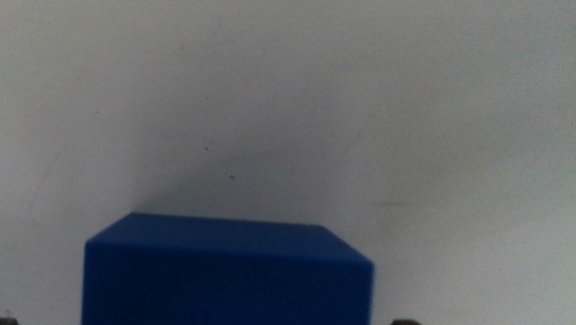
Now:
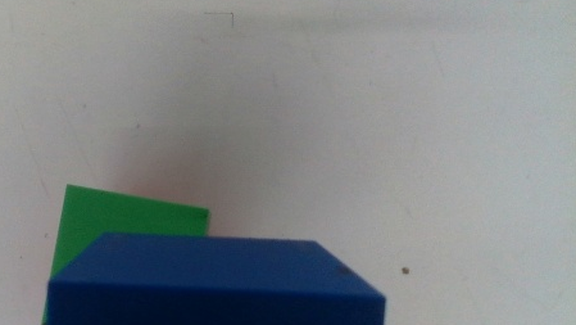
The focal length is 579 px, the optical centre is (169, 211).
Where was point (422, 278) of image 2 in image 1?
out of view
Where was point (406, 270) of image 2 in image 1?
out of view
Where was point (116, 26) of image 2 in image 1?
out of view
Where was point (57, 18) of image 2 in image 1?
out of view
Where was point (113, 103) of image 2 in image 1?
out of view
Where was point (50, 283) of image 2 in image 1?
on the gripper
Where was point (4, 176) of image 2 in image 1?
out of view
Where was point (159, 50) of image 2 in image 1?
out of view
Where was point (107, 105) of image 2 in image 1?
out of view
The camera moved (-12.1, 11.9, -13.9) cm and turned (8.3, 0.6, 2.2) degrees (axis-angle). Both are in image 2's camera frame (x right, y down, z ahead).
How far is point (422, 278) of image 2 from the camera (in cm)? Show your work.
Match in image 1: out of view, so can't triangulate
Depth by eye ~ 28.6 cm
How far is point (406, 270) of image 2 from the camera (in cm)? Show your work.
Match in image 1: out of view, so can't triangulate
Depth by eye ~ 28.5 cm
